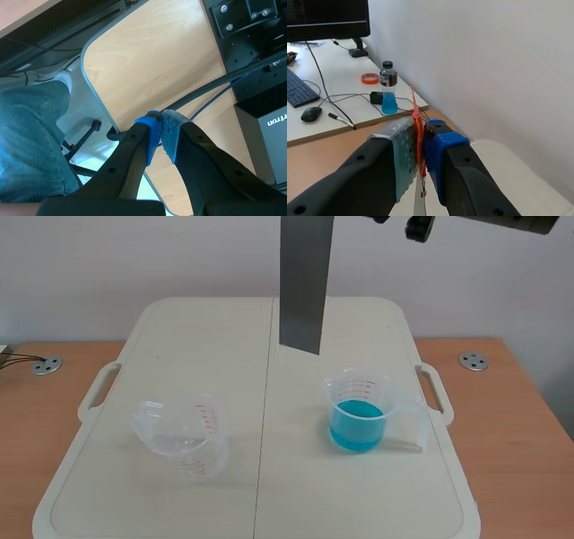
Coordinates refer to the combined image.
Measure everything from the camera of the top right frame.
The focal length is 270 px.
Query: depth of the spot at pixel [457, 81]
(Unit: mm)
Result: around 1011 mm
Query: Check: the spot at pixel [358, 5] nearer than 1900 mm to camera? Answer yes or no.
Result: yes
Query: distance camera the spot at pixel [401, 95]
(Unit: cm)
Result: around 125.9 cm
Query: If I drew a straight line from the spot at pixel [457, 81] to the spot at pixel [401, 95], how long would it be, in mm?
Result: around 349 mm
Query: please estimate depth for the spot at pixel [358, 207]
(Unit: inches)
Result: around 3.1 in
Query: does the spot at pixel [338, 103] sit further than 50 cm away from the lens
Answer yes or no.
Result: yes
